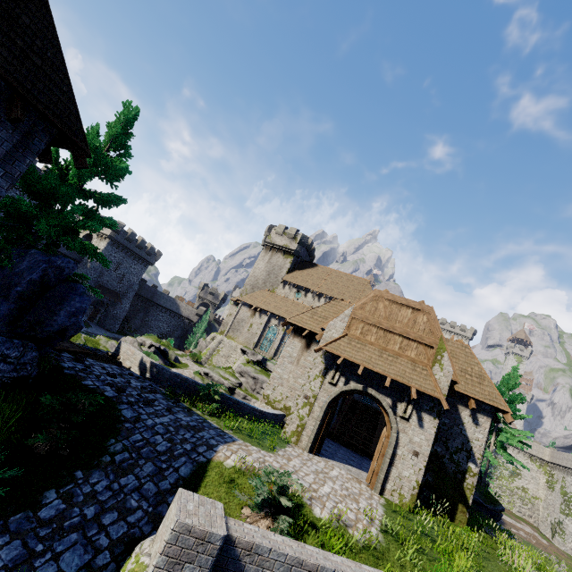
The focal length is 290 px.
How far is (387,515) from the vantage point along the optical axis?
411 inches

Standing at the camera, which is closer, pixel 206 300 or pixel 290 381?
pixel 290 381

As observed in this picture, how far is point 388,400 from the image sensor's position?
1378 centimetres

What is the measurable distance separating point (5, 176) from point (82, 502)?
7.72 meters

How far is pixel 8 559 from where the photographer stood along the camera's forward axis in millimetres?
4914

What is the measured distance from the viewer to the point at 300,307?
4059 cm

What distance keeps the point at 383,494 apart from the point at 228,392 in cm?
1325

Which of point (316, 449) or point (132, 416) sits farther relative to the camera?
point (316, 449)

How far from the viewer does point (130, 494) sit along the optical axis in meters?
6.86

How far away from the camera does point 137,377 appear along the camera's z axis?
12.3 metres

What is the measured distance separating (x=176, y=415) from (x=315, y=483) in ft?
18.1

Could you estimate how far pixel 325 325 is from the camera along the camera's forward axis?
16.0 metres

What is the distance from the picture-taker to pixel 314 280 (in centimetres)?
4447

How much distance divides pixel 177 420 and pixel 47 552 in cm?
484

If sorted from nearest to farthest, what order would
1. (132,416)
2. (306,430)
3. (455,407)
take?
(132,416) < (306,430) < (455,407)

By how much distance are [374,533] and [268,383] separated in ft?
35.1

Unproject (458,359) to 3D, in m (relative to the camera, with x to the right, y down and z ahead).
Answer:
(10.18, 4.36, 16.92)

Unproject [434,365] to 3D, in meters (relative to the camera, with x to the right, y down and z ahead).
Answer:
(7.18, 3.82, 13.80)

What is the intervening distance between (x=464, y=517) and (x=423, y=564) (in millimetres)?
7704

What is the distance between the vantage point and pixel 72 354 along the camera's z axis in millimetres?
11297

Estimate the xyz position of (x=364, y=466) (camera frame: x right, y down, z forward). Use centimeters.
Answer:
(451, 1044, 1650)

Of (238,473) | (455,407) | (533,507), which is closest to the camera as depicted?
(238,473)

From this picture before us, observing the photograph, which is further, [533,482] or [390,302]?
[533,482]
